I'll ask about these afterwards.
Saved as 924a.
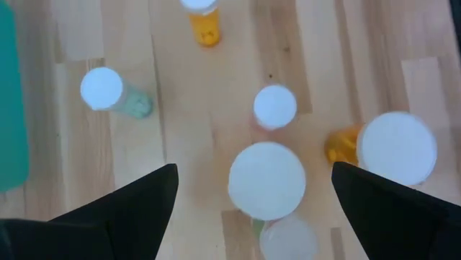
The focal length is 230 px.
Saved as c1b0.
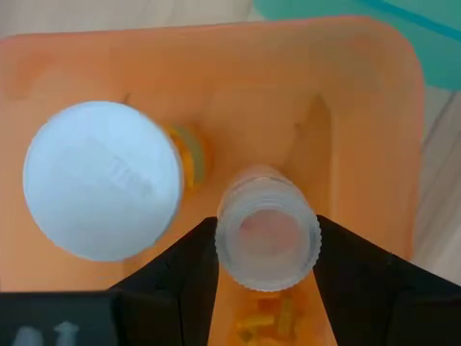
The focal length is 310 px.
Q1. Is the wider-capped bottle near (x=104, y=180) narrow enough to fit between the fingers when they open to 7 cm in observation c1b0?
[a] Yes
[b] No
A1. [a] Yes

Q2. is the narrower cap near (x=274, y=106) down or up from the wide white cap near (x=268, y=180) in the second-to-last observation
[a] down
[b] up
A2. [b] up

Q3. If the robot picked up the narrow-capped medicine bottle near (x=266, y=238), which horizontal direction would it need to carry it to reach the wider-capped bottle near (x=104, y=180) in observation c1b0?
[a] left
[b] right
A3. [a] left

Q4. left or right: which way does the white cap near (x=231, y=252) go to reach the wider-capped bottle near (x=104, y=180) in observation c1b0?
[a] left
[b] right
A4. [a] left

